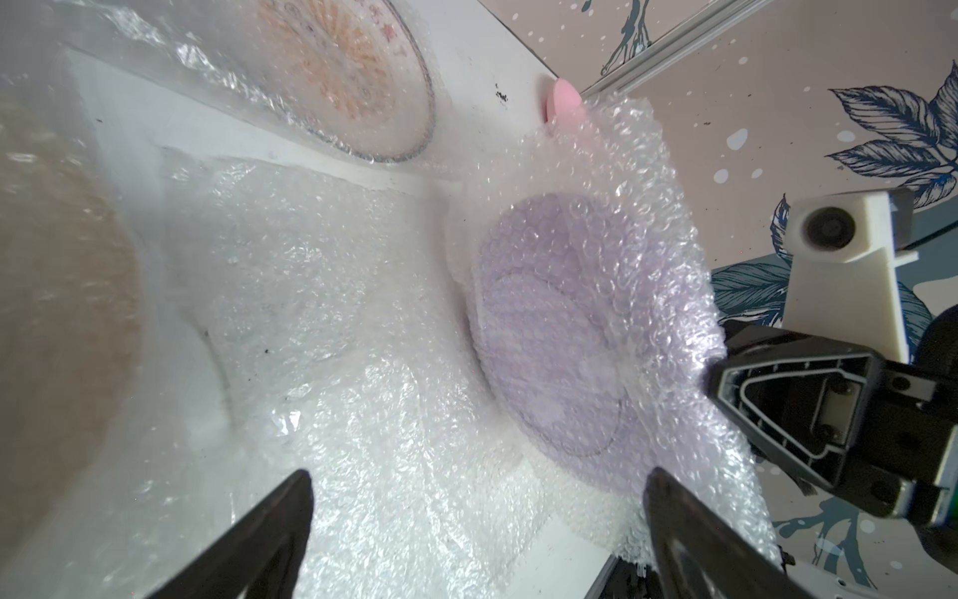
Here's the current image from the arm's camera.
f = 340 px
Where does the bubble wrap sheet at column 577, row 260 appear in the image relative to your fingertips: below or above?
Above
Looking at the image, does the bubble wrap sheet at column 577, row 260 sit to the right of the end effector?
Yes
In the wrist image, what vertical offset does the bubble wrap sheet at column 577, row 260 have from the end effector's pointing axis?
Up 0.8 inches
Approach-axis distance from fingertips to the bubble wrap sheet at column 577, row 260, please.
4.2 inches
